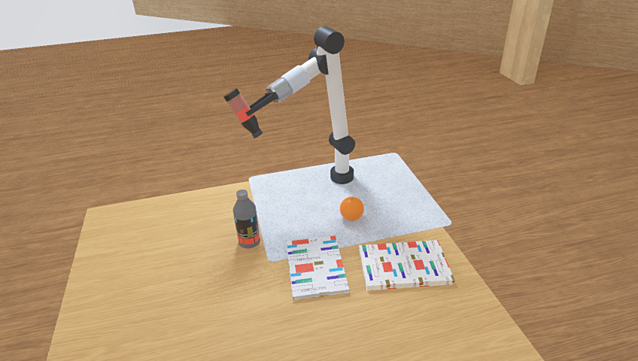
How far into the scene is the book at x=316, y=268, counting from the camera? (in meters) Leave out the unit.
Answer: 1.2
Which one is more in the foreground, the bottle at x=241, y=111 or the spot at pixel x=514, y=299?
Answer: bottle at x=241, y=111
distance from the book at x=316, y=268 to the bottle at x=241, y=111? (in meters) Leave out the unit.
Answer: 0.5
